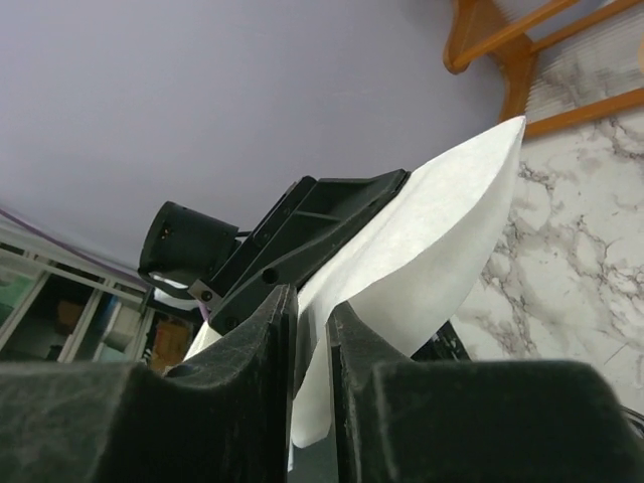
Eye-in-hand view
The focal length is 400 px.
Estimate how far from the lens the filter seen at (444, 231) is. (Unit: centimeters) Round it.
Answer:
I'd estimate 13 cm.
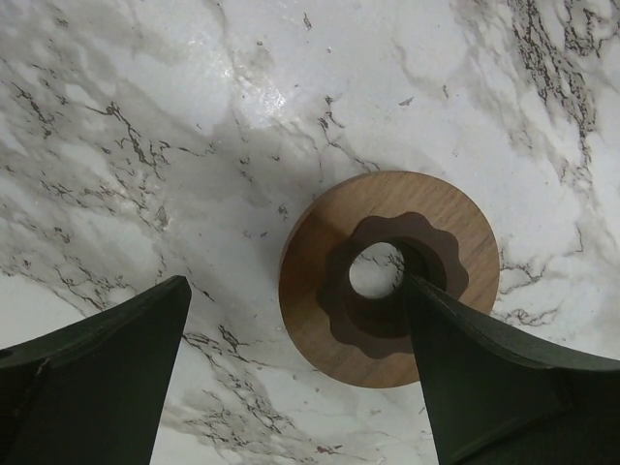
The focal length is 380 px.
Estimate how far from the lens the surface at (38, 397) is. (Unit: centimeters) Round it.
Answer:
I'd estimate 7 cm.
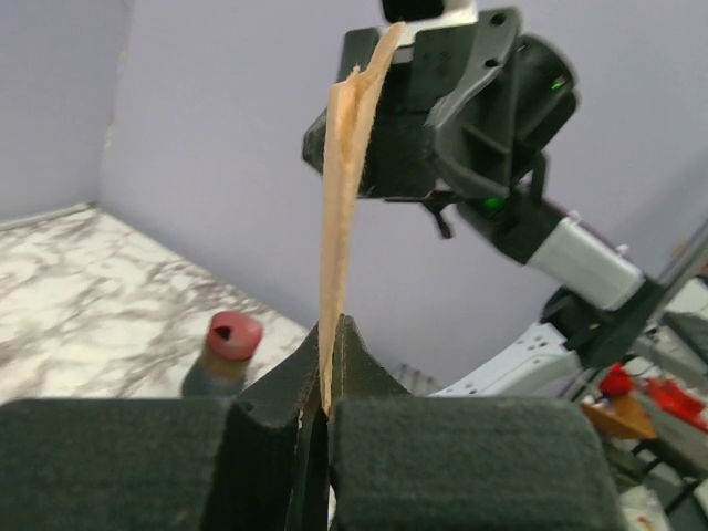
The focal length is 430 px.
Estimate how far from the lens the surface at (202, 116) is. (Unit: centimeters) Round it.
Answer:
I'd estimate 82 cm.
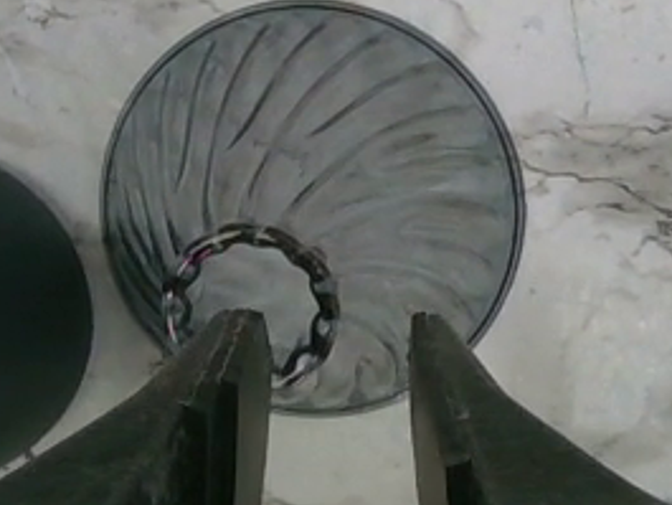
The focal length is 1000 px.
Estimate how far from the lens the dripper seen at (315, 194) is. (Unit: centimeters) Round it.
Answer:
I'd estimate 26 cm.
